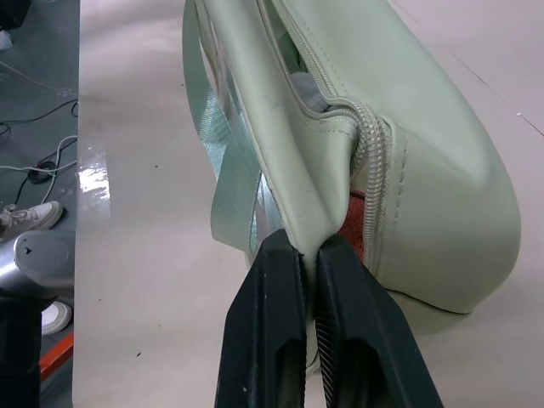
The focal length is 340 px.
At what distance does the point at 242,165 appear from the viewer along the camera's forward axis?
113 millimetres

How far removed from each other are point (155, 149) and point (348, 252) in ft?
0.841

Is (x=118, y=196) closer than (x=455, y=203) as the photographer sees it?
No

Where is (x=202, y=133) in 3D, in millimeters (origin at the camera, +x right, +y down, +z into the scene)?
(-39, -41, 202)

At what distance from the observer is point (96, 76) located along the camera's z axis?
0.370 m

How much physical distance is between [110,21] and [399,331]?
1.666 ft

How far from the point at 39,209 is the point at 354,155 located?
4.329ft

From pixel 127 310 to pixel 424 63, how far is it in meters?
0.218

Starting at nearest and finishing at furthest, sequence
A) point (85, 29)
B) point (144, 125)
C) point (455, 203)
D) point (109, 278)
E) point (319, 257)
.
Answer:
point (319, 257) → point (455, 203) → point (109, 278) → point (144, 125) → point (85, 29)

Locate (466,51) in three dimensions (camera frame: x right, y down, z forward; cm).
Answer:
(18.9, -14.4, 31.8)

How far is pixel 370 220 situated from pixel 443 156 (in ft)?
0.096

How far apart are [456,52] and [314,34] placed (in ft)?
0.908

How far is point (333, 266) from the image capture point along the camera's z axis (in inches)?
2.81

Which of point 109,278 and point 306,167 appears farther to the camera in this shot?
point 109,278

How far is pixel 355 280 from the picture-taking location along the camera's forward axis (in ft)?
0.224

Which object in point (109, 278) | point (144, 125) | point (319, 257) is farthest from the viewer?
point (144, 125)

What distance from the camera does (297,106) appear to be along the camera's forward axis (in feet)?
0.310

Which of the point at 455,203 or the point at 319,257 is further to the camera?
the point at 455,203

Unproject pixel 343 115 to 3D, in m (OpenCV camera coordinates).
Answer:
(0.022, -0.025, 0.095)

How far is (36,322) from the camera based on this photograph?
38.7 cm

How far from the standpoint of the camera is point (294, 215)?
0.251ft

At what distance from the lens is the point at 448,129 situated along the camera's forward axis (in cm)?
10.6

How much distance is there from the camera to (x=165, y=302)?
0.725 ft
